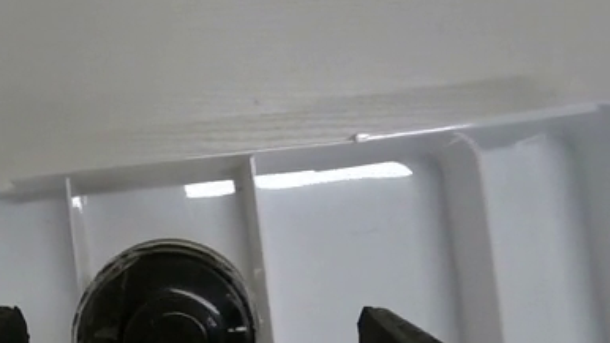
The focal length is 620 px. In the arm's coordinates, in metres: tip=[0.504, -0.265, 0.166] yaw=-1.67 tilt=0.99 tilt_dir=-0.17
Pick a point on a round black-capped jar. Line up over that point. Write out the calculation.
Round black-capped jar: at (166, 315)
Spot straight below the gripper: (189, 319)
Error right in the picture ≈ -0.005 m
Error up in the picture ≈ 0.001 m
Picture right, in the arm's axes = (cos(yaw), sin(yaw)) = (cos(-1.67), sin(-1.67)) = (-0.099, -0.995)
Picture up, in the arm's axes = (-sin(yaw), cos(yaw)) = (0.995, -0.099)
Move = error right × picture right + error up × picture up = -0.005 × (-0.099, -0.995) + 0.001 × (0.995, -0.099) = (0.001, 0.005) m
New position = tip + move = (0.504, -0.265) + (0.001, 0.005) = (0.505, -0.260) m
Distance to move = √(0.001² + 0.005²) = 0.005 m
Already lined up (within 0.02 m)? 0.005 < 0.02, so yes
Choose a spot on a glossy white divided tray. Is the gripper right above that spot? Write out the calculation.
Glossy white divided tray: at (500, 231)
Spot straight below the gripper: (189, 319)
Error right in the picture ≈ 0.168 m
Error up in the picture ≈ 0.042 m
Picture right, in the arm's axes = (cos(yaw), sin(yaw)) = (cos(-1.67), sin(-1.67)) = (-0.099, -0.995)
Picture up, in the arm's axes = (-sin(yaw), cos(yaw)) = (0.995, -0.099)
Move = error right × picture right + error up × picture up = 0.168 × (-0.099, -0.995) + 0.042 × (0.995, -0.099) = (0.025, -0.171) m
New position = tip + move = (0.504, -0.265) + (0.025, -0.171) = (0.529, -0.436) m
Distance to move = √(0.025² + (-0.171)²) = 0.173 m
Lined up (within 0.02 m)? 0.173 ≥ 0.02, so no
